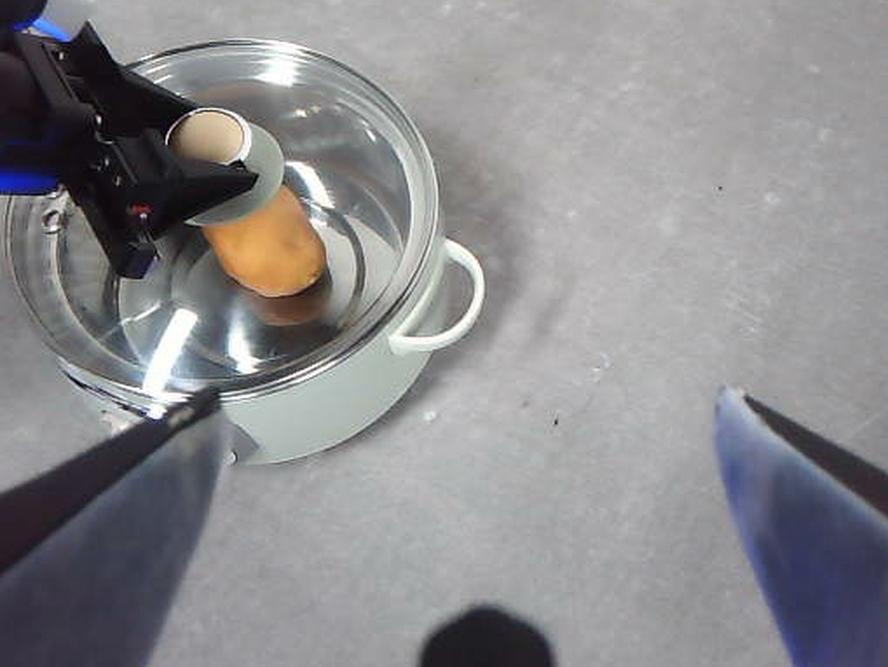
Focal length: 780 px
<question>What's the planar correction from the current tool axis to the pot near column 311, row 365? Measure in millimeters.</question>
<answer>left by 84 and down by 130</answer>
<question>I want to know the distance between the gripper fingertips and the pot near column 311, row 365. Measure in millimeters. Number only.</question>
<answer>291</answer>
